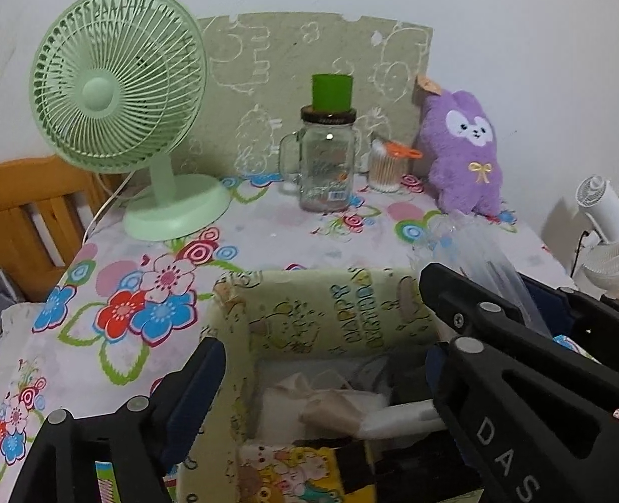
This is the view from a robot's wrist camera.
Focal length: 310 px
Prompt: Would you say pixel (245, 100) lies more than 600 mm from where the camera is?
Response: no

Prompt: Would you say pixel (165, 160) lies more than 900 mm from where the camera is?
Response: no

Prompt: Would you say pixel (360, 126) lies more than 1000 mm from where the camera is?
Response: no

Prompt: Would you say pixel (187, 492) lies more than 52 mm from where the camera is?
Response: yes

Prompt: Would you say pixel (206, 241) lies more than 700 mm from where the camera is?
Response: no

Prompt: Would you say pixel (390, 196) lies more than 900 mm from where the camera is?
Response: no

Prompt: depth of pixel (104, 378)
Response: 220 mm

